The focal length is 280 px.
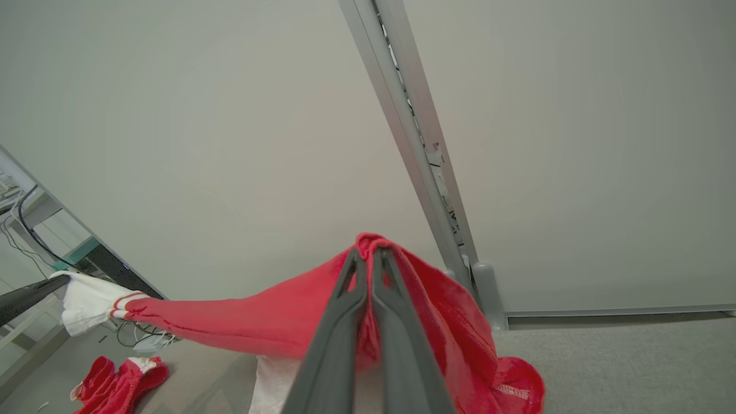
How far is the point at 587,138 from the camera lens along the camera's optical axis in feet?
1.055

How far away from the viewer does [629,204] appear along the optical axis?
13.87 inches

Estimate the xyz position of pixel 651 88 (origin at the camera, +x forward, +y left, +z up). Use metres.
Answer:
(0.275, -0.289, 0.145)

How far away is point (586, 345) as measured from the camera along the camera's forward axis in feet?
0.862

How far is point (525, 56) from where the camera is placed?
0.293 m

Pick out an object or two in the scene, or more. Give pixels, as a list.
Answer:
- red-and-white cloth garment (259,322)

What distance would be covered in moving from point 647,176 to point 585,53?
16.8 cm

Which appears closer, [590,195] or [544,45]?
[544,45]

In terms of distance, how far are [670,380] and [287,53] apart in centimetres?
50.5

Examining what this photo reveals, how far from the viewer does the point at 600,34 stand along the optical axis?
26.3cm

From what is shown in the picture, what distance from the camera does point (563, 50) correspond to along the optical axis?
0.921ft

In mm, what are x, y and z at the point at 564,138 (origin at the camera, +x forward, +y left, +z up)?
(328, -230, 108)

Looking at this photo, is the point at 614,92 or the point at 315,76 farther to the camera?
the point at 315,76

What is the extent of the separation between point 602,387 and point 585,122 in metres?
0.270

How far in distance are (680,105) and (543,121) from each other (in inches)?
5.13

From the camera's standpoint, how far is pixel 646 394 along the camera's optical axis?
0.695ft

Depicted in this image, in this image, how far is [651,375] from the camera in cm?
22.1

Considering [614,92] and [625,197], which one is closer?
[614,92]
